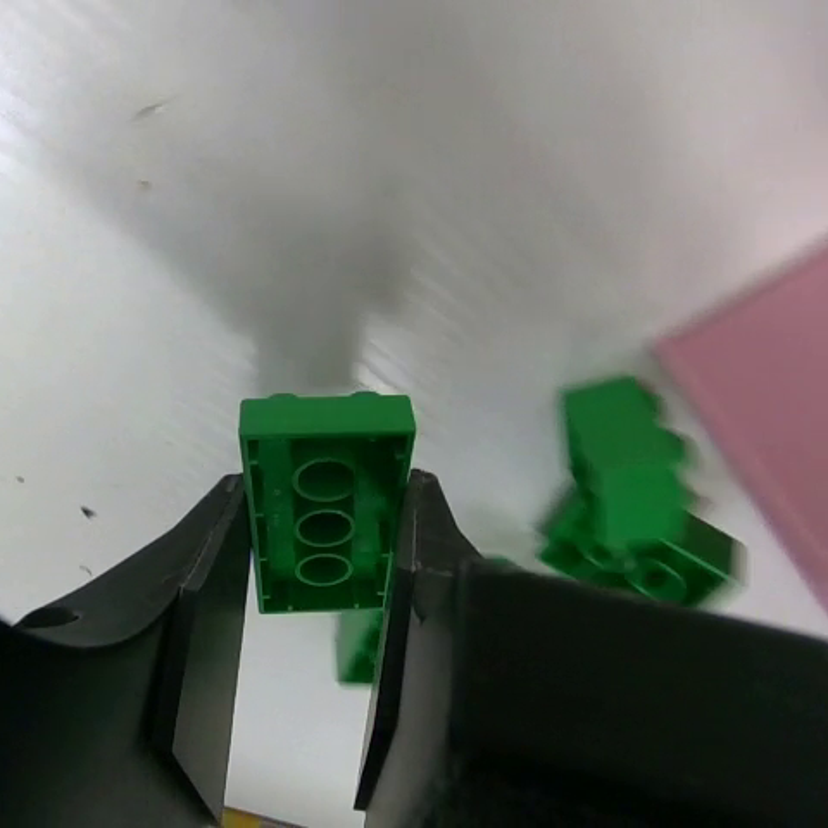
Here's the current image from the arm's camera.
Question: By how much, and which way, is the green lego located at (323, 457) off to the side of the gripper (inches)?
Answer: 0.3 inches to the right

